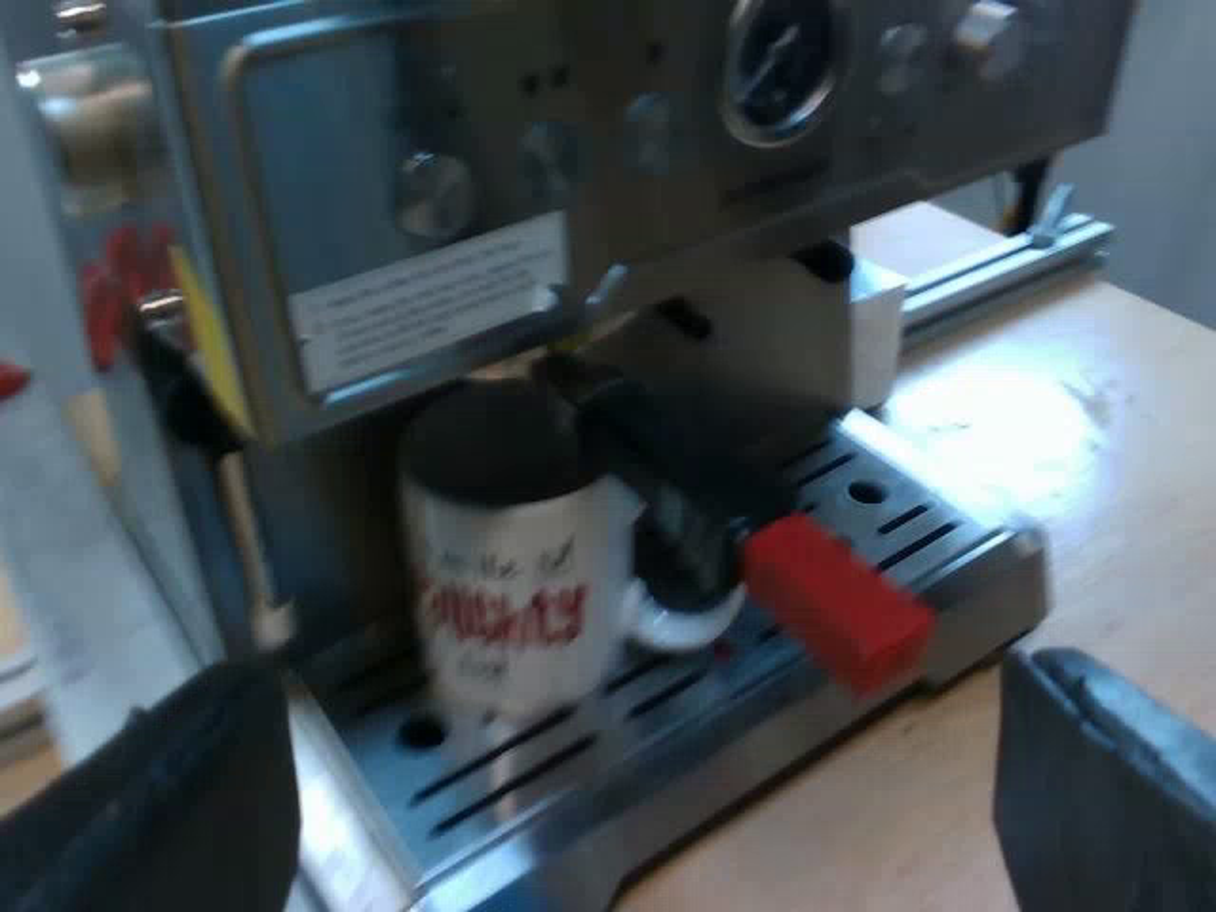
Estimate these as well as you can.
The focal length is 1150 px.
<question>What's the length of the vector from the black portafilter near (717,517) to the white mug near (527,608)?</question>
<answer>125 millimetres</answer>
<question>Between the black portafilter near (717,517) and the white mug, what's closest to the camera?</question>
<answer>The black portafilter</answer>
